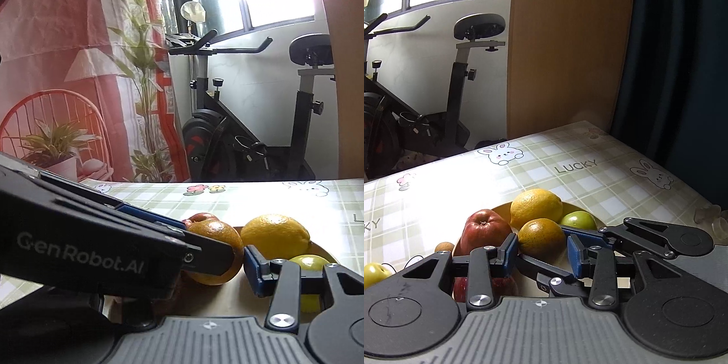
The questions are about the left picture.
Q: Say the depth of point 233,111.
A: ~142.5 cm
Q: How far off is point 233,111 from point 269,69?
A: ~35.3 cm
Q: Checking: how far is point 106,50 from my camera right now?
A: ~82.8 cm
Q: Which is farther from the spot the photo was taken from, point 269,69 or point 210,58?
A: Point 210,58
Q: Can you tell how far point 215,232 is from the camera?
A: ~14.4 cm
